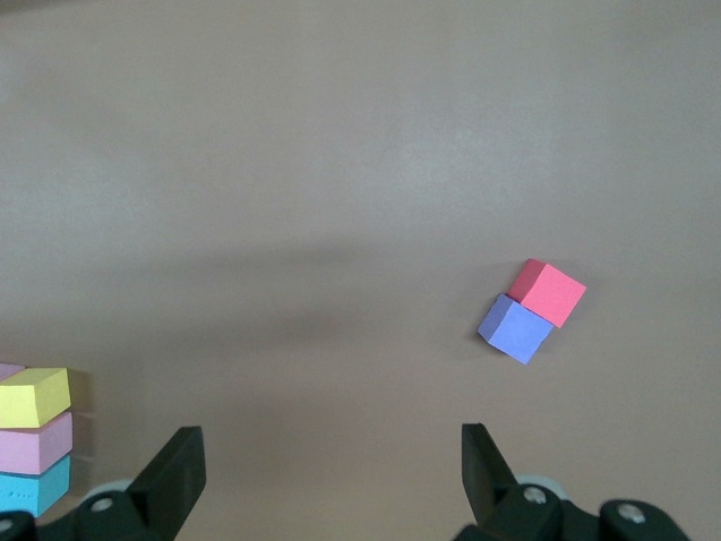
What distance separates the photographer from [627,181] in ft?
1.847

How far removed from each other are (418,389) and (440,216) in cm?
24.4

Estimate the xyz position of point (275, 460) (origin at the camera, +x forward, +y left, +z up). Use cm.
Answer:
(64.5, 12.6, -28.1)

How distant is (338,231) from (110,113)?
0.345 metres

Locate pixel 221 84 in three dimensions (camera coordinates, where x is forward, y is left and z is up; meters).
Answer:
(0.572, 0.182, 0.244)

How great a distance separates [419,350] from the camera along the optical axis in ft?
2.000

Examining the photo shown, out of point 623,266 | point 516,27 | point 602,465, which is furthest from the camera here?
point 602,465

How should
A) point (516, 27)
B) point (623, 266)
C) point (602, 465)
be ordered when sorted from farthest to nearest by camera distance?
point (602, 465)
point (623, 266)
point (516, 27)

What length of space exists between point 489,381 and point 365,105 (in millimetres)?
411

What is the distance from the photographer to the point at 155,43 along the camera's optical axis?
56.8 centimetres

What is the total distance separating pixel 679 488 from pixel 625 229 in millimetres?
386

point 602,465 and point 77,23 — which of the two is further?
point 602,465

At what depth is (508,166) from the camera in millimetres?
568

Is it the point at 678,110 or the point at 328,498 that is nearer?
the point at 678,110

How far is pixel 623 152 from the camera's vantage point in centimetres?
55.8

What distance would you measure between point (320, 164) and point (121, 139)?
27.2cm

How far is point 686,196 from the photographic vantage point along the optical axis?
1.843 feet

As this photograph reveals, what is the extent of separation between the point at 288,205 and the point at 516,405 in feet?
1.388

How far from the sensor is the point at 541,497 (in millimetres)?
101

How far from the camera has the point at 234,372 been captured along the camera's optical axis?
62.8 centimetres

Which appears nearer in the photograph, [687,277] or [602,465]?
[687,277]

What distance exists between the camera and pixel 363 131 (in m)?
0.571

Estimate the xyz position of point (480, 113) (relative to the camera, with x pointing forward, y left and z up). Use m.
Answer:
(0.560, -0.154, 0.201)
